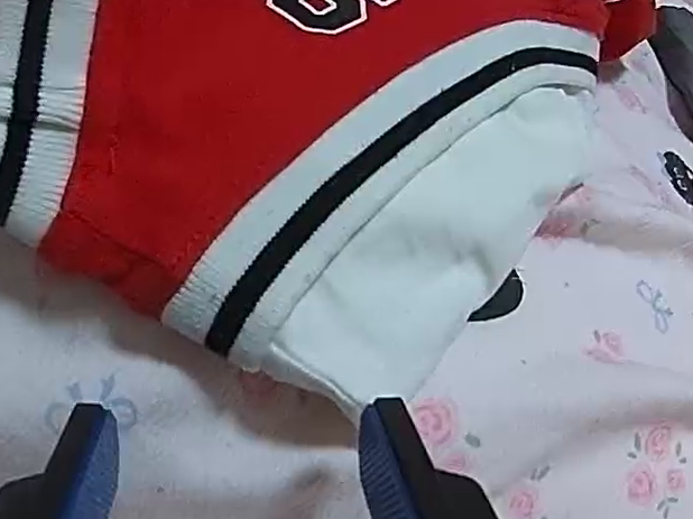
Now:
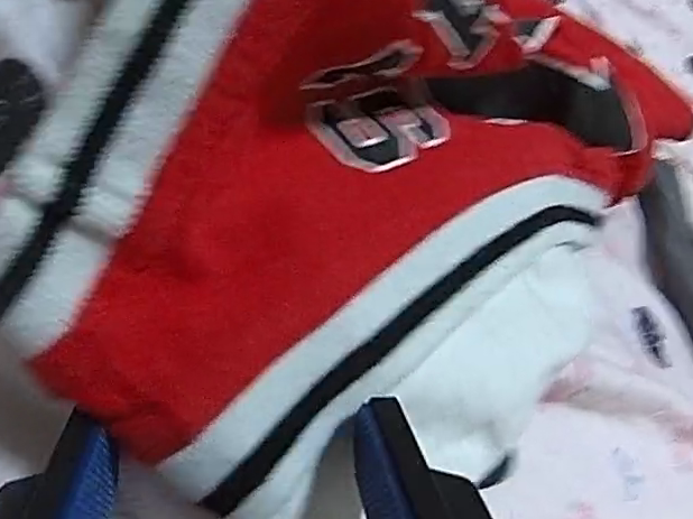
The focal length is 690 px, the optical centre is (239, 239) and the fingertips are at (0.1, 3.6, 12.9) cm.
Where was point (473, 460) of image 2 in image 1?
[467, 289]
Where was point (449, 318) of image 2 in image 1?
[421, 155]
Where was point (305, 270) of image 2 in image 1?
[267, 125]
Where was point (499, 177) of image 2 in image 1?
[463, 25]
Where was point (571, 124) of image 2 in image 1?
out of view
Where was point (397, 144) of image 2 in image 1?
[355, 7]
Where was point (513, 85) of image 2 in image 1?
out of view
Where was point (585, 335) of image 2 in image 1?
[583, 168]
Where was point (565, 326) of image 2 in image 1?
[557, 158]
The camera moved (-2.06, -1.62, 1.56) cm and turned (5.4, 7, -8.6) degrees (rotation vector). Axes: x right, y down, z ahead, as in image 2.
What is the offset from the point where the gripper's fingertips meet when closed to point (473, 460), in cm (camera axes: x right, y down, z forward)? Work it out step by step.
In image 1: (467, 289)
Lens distortion: too large to triangulate
Depth by eye: about 13.6 cm
Right of the camera: about 5.0 cm
Down from the camera: about 4.7 cm
From the fingertips = (right, down, depth) - fingertips = (5.0, 4.7, 13.6) - (0.1, 3.6, 12.9) = (4.9, 1.1, 0.7) cm
Between the fingers? maybe
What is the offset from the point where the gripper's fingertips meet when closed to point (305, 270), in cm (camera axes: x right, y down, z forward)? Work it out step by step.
In image 1: (267, 125)
Lens distortion: small
Corrected for the turn = (267, 125) rotated by (-5.4, -7, 8.6) degrees = (195, 190)
Shift in x = 195 - 305 = -110 px
Pixels from centre = 195 - 239 = -44 px
Depth = (focal length * move right - pixels from centre * move ahead) / shift = (690 * (-2.06) - (-44) * 1.56) / (-110) = (-1421.4 - (-68.64)) / (-110) = -1352.76 / (-110) = 12.3 cm
Right of the camera = (x - centre x) * depth / focal length = (305 - 239) * 12.3 / 690 = 1.2 cm
Down from the camera = (y - centre y) * depth / focal length = (270 - 239) * 12.3 / 690 = 0.6 cm
From the fingertips = (right, down, depth) - fingertips = (1.2, 0.6, 12.3) - (0.1, 3.6, 12.9) = (1.1, -3.0, -0.6) cm
Between the fingers? no
